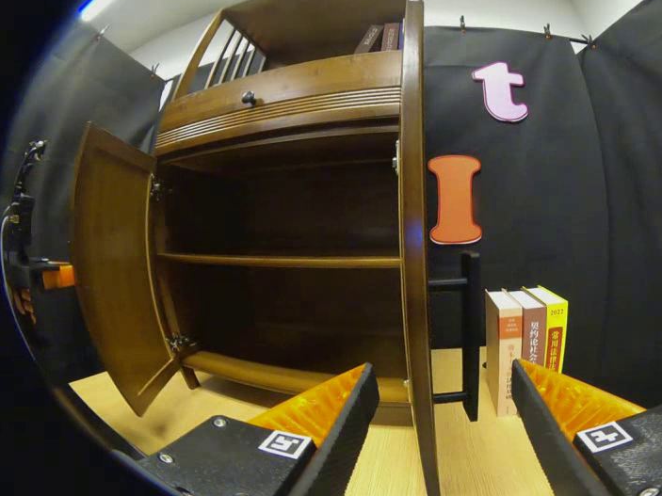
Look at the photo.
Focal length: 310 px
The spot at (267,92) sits 488 mm from the camera.
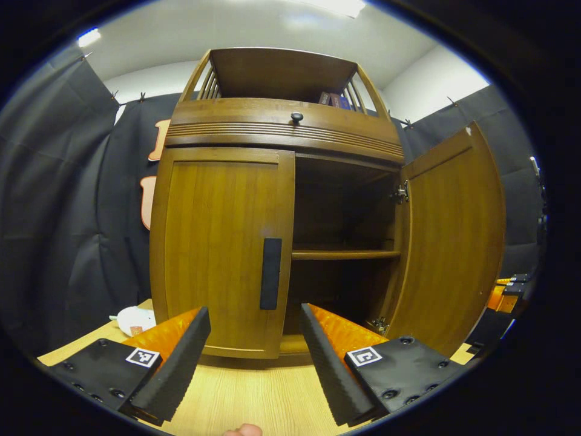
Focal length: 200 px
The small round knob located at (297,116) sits 358 mm from the camera.
